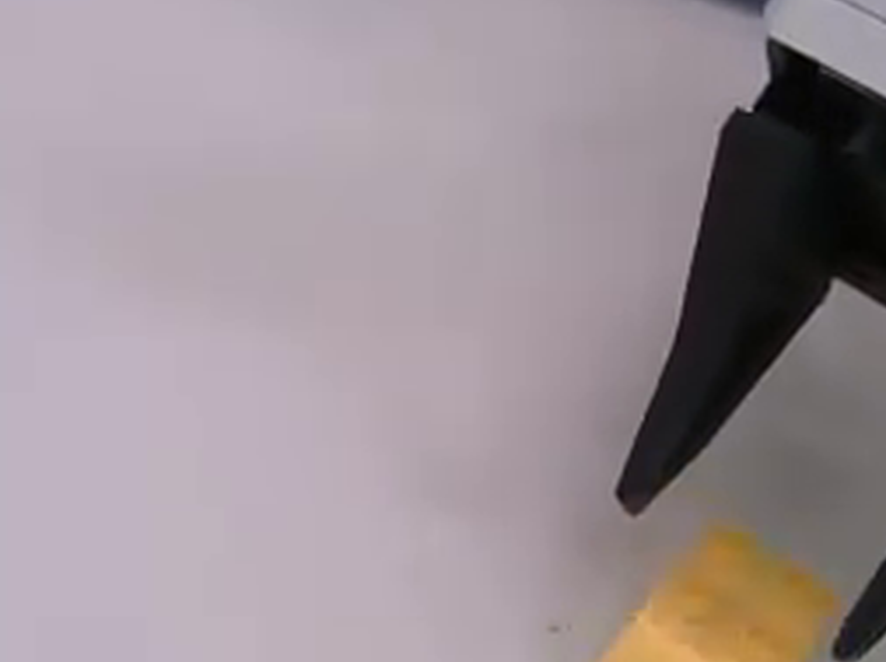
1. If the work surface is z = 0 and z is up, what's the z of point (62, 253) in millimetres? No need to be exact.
About 0 millimetres
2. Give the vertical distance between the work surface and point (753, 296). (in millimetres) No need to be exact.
About 79 millimetres
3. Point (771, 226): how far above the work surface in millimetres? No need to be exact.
About 89 millimetres
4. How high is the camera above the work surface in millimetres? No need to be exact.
About 252 millimetres
